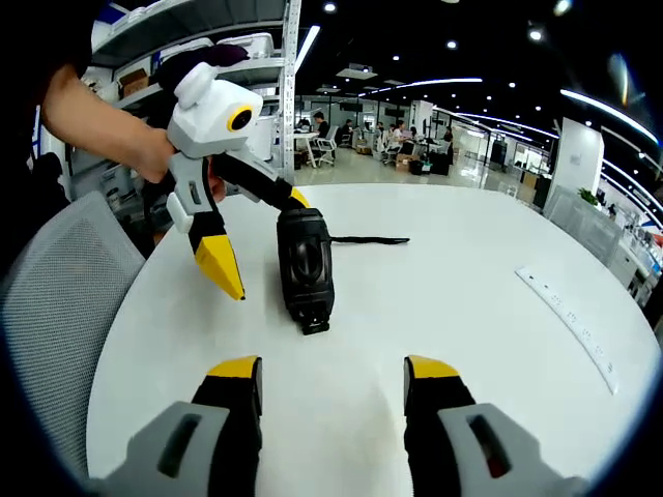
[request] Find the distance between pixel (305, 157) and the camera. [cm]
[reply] 436.1 centimetres
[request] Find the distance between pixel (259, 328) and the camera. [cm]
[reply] 18.8 centimetres
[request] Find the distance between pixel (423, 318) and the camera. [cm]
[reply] 20.4 centimetres
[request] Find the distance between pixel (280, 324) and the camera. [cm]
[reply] 19.4 centimetres
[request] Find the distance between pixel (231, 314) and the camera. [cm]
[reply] 19.9 centimetres
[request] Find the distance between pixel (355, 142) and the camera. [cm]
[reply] 553.4 centimetres
